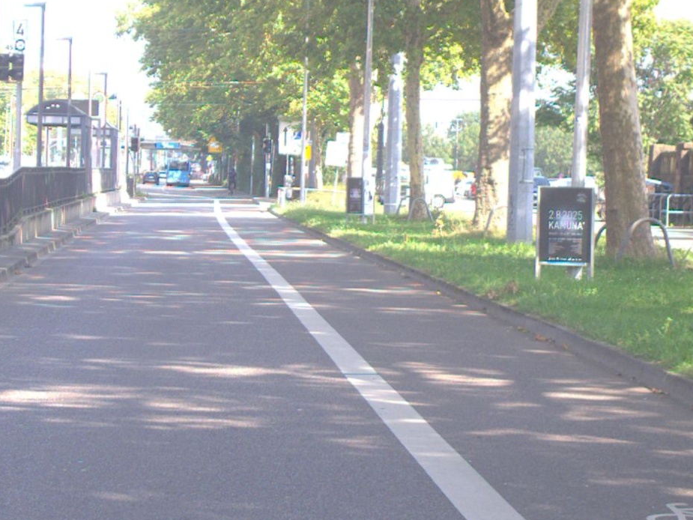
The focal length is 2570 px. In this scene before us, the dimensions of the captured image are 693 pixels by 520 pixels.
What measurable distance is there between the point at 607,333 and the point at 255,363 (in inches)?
128

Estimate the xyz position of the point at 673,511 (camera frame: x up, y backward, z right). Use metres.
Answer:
(-1.10, -11.43, 1.44)

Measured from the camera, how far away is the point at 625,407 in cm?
1629

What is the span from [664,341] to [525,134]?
32809mm

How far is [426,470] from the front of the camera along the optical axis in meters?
12.7

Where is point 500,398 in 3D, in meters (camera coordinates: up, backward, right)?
(-0.90, -16.93, 1.01)

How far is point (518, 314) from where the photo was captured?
2599 cm

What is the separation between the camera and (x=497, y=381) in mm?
18246

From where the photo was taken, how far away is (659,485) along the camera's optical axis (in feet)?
41.0

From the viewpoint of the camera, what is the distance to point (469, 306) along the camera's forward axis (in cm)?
2781

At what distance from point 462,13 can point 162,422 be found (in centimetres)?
5669

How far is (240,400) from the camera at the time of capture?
55.3ft

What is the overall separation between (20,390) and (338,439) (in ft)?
12.5

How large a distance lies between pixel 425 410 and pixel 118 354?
5.15 m

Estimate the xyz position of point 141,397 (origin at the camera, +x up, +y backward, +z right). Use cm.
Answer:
(-90, -1683, -134)

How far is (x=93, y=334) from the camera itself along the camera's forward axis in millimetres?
23058

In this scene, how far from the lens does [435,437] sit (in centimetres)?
1441

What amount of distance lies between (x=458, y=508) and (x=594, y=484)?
1171 millimetres
